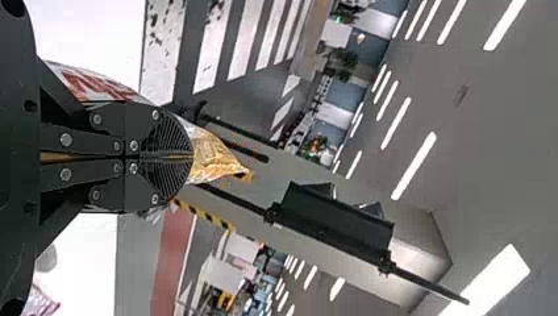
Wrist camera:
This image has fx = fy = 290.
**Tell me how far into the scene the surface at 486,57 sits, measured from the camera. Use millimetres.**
about 3431 millimetres

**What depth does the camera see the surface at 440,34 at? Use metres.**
about 5.773 metres

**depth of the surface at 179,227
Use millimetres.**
about 3839 millimetres

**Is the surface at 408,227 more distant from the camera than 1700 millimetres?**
yes

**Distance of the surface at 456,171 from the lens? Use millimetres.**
about 3015 millimetres

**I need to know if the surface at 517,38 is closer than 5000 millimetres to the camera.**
yes

